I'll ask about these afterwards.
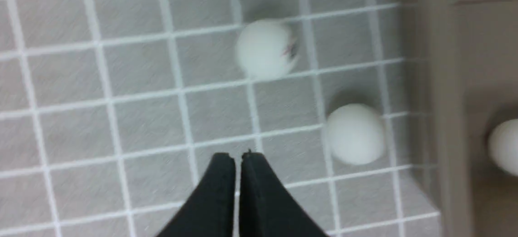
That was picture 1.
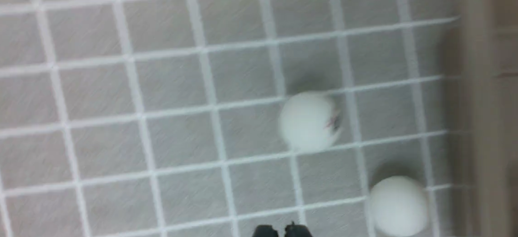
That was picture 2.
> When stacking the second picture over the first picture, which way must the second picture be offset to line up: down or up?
up
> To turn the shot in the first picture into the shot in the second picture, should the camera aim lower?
no
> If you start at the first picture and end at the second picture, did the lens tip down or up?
up
